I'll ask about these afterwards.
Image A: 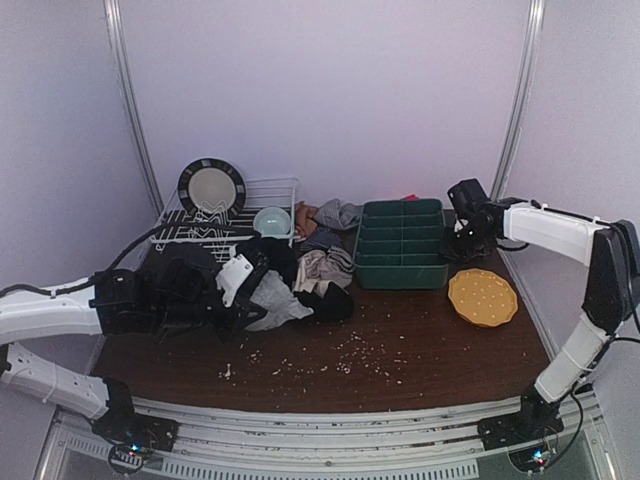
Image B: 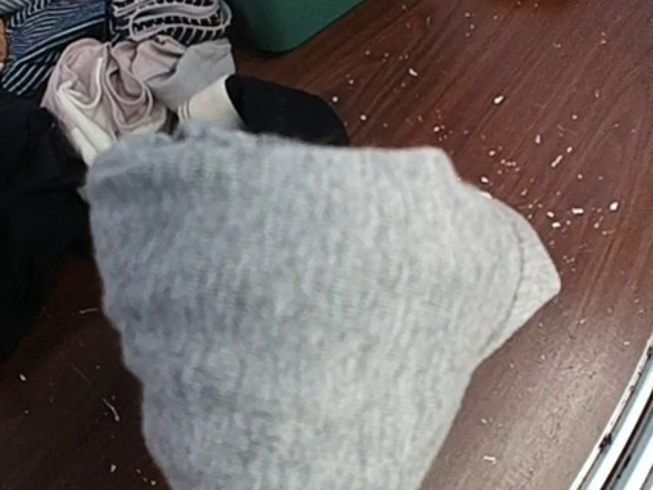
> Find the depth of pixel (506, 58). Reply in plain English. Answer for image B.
I'd say 386 millimeters.
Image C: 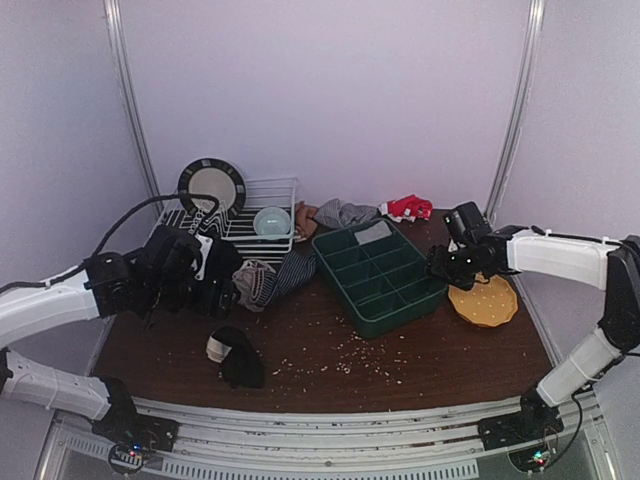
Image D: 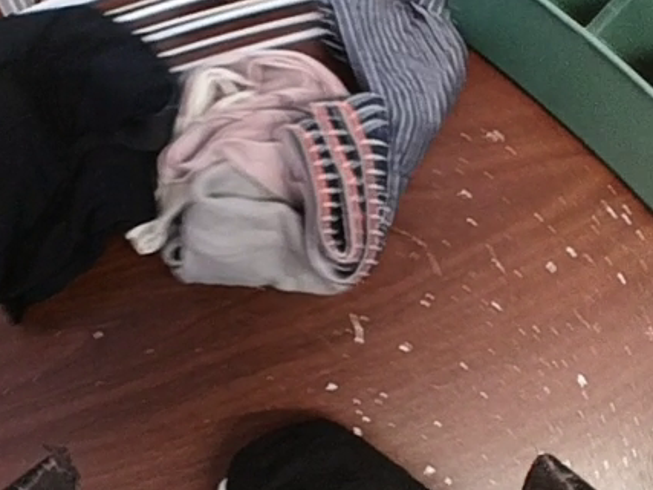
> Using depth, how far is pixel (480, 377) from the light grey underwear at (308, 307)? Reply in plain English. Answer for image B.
Estimated: 251 millimeters.
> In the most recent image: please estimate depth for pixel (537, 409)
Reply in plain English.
264 millimeters, roughly.
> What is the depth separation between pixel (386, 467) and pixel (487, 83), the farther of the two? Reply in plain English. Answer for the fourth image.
118 millimeters farther.
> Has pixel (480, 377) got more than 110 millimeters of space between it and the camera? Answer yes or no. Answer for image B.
yes
